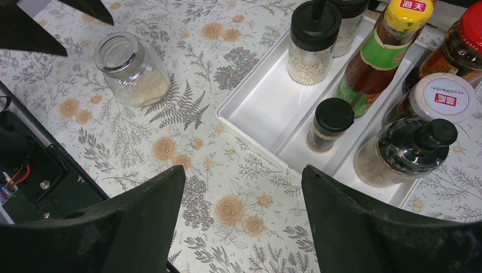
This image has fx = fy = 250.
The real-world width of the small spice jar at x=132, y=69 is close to 8 centimetres.
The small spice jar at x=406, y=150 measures 6 centimetres across.
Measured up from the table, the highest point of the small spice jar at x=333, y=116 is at 11 centimetres.
